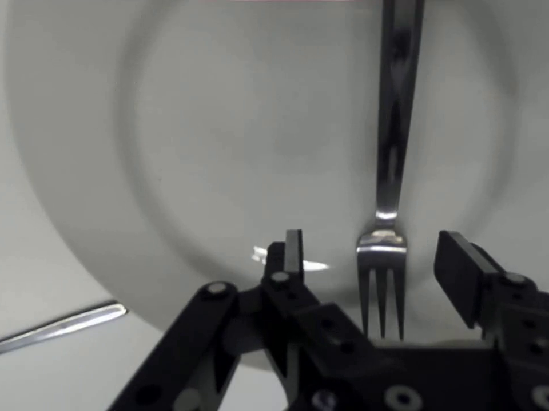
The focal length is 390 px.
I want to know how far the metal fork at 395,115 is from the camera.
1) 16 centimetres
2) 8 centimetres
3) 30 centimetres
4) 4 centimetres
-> 1
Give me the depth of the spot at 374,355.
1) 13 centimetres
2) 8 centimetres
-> 2
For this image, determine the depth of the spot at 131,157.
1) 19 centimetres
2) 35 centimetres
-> 1
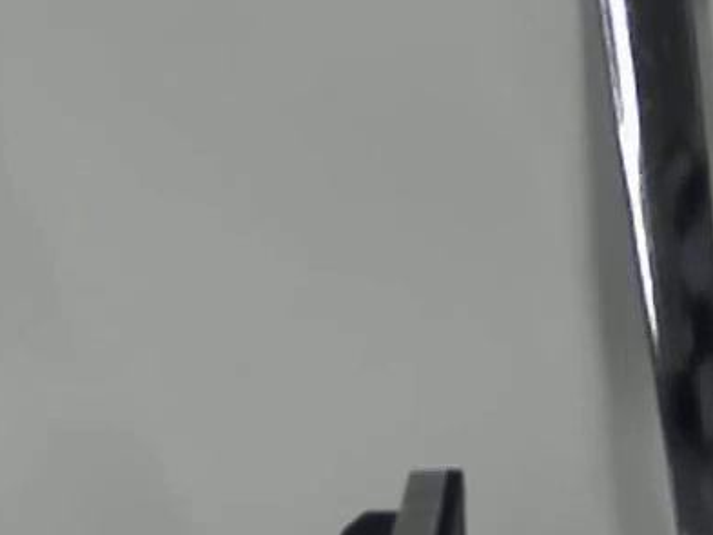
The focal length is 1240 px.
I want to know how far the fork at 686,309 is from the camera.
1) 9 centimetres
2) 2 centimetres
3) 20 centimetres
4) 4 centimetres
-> 3
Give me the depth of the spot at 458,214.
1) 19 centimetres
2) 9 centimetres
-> 1
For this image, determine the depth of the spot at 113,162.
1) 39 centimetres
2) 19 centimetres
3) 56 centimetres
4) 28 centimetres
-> 2
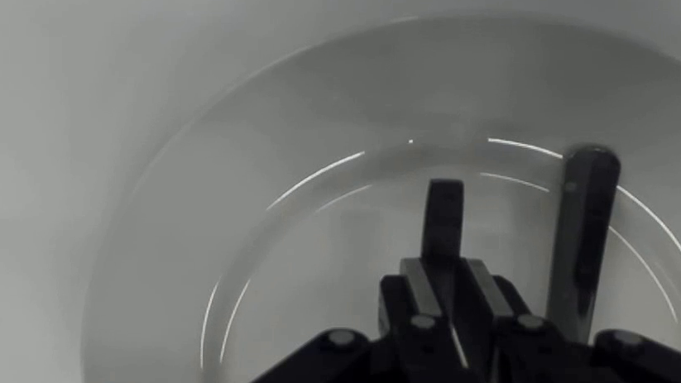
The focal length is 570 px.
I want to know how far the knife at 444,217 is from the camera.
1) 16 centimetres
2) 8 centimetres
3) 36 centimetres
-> 1
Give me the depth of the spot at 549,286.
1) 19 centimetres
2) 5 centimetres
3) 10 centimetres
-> 1
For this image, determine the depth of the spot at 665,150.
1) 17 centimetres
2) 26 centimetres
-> 1
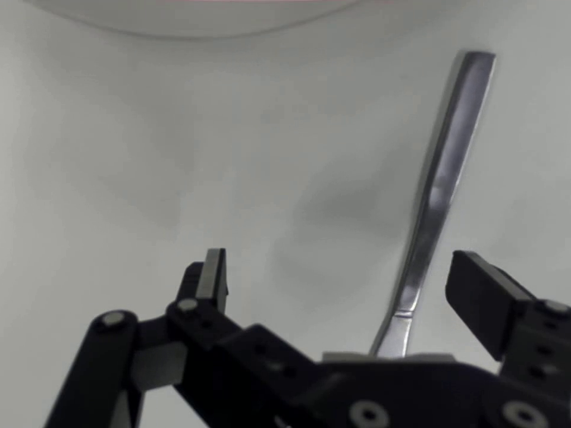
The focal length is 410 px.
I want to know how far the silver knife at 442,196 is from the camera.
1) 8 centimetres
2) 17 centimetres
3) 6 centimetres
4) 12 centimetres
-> 2
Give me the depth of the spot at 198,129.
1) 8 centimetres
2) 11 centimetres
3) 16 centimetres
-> 3
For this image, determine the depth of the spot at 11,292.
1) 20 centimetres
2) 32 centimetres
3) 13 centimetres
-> 1
